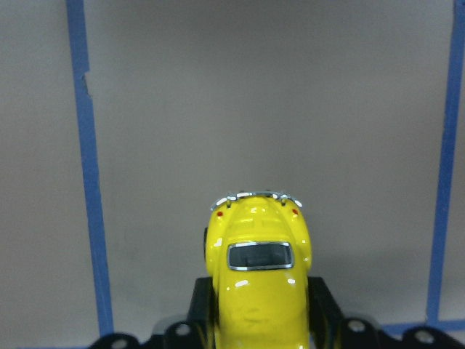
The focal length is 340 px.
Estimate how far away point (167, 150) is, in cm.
21.4
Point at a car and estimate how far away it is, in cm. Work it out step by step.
Pixel: (257, 238)
Edges: (207, 270), (309, 270)
Span in the image = 309 - 207 = 102 px
Actual span: about 4.5 cm
Depth = focal length * actual span / span in the image = 340 * 4.5 / 102 = 15.0 cm
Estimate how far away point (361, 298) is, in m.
0.24
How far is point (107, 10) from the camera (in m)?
0.20
